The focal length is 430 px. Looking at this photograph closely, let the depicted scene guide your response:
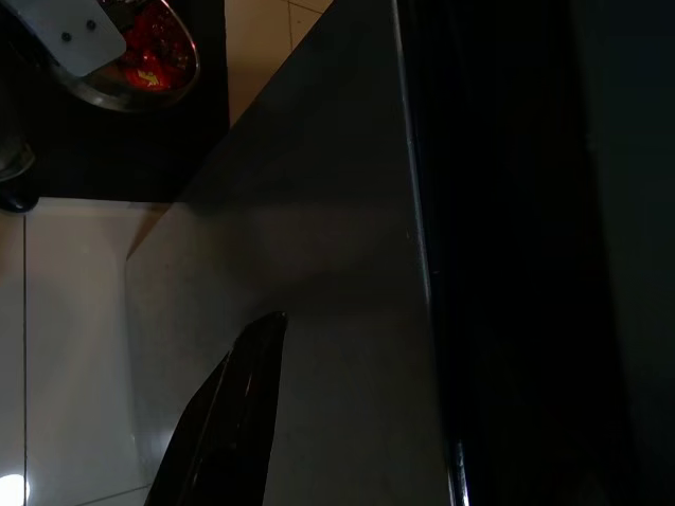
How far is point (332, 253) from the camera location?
139 mm

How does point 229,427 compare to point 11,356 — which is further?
point 11,356

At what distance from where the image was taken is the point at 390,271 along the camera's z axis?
117 millimetres

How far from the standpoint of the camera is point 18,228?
0.687 m

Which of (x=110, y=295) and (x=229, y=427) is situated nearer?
(x=229, y=427)

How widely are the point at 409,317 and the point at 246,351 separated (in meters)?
0.041

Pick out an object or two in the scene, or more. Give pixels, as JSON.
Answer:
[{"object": "bowl", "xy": [148, 51]}]

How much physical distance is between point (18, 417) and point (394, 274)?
2.472ft

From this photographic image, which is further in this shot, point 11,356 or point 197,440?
point 11,356

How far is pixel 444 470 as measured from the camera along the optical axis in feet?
0.326

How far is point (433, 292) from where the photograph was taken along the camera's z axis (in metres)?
0.103

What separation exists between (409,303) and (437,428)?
3.0cm

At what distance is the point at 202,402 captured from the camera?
8.1cm

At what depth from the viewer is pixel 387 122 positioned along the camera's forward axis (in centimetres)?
12.3

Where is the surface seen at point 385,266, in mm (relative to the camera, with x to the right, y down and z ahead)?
(13, 4, 119)

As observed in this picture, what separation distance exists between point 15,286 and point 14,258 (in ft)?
0.145

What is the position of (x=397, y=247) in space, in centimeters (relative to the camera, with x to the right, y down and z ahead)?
(1.6, -0.2, 11.6)

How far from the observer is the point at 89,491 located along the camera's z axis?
0.658 metres
